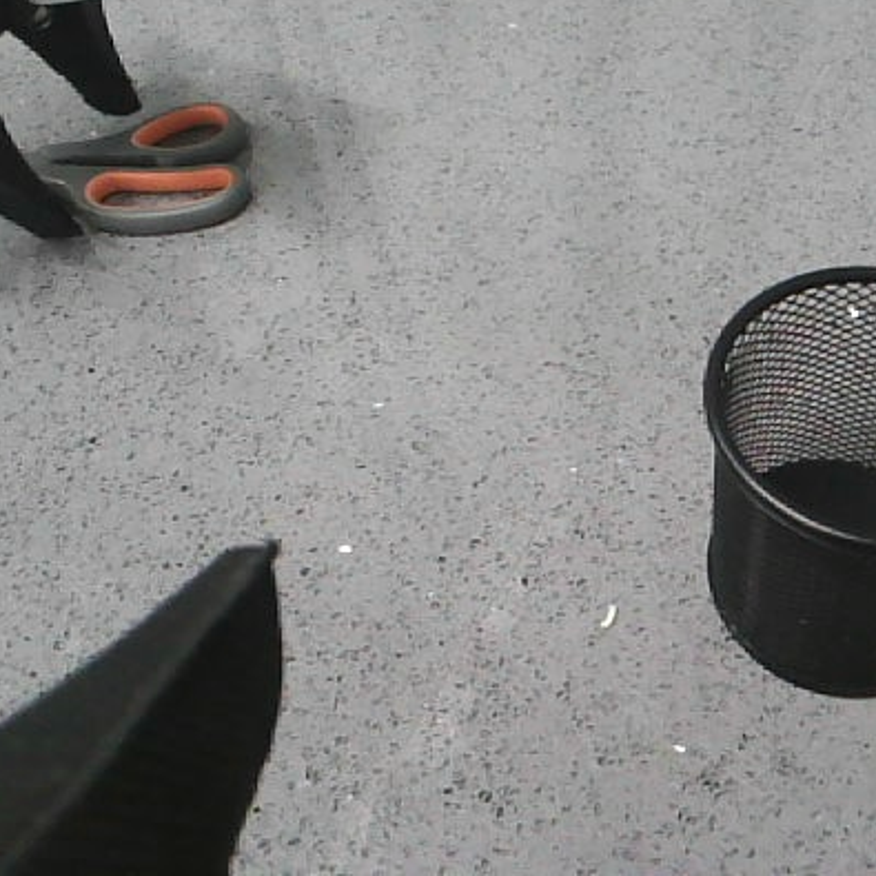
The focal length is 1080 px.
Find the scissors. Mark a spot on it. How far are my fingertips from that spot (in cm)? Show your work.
Where the fingertips would meet: pixel (598, 615), depth ≈ 11.7 cm
Scissors: pixel (180, 154), depth ≈ 47.6 cm
Ahead = object depth − fingertip depth = 47.6 − 11.7 = 35.9 cm
Right of the fingertips ≈ -18.0 cm
Down from the fingertips ≈ -10.4 cm
Distance = √(ahead² + right² + down²) = √(35.9² + (-18.0)² + (-10.4)²) = 41.5 cm
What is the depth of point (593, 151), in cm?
48.6
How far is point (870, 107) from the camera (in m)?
0.496
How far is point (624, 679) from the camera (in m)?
0.324
